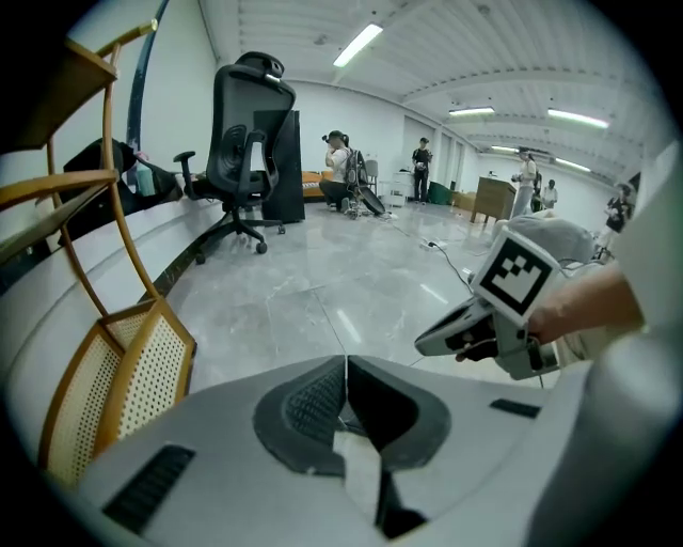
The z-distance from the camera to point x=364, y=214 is 198 cm.
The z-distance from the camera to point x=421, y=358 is 36 cm.
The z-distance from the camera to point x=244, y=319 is 46 cm.
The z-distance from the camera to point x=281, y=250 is 94 cm.
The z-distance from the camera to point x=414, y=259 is 87 cm.
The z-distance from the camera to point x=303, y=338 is 42 cm.
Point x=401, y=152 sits 371 cm from the camera.
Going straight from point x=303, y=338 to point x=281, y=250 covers 68 cm.
